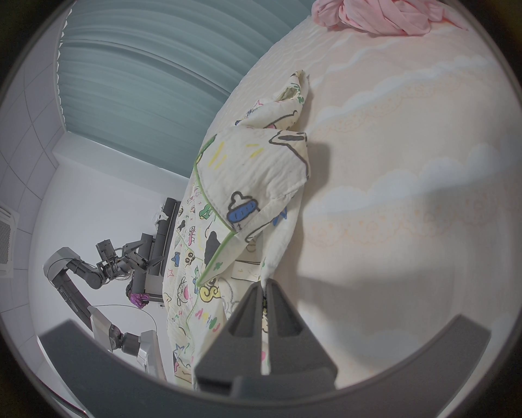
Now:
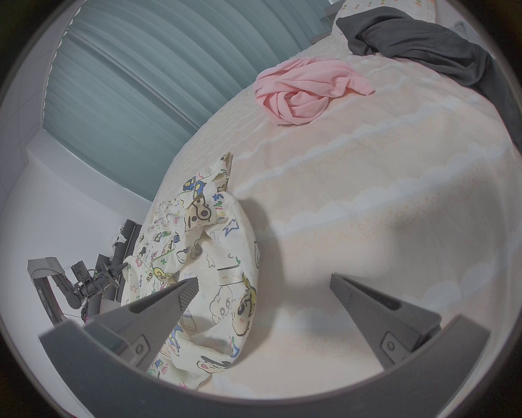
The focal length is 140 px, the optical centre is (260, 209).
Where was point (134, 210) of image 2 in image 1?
[174, 188]
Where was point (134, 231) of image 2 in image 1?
[175, 208]
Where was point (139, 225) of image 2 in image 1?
[180, 201]
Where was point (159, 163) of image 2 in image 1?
[194, 138]
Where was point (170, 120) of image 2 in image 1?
[199, 91]
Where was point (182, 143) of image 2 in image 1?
[215, 113]
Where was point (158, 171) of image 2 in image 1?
[194, 146]
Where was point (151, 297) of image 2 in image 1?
on the gripper
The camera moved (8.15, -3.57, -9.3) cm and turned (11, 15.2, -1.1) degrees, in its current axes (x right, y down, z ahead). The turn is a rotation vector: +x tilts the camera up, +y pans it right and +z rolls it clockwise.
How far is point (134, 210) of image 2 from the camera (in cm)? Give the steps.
In image 1: (174, 188)
Lens distortion: too large to triangulate
Depth by eye ≈ 177.3 cm
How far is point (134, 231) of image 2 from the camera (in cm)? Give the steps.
In image 1: (175, 208)
Lens distortion: too large to triangulate
Depth by eye ≈ 168.6 cm
